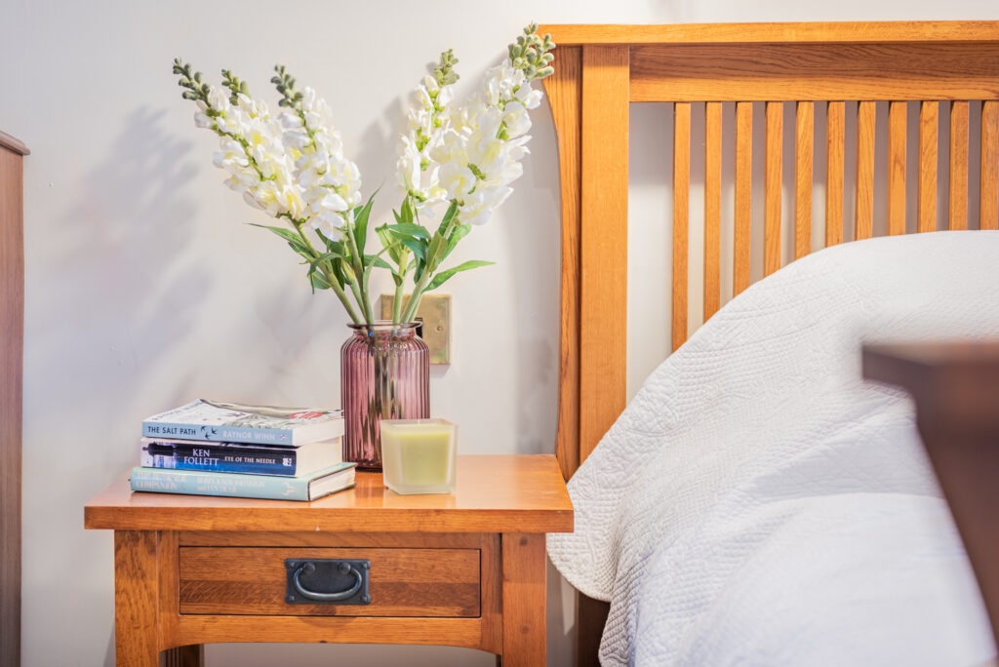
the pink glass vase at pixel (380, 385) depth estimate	110.8 cm.
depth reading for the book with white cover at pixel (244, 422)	101.9 cm.
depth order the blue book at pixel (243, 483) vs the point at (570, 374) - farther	The point at (570, 374).
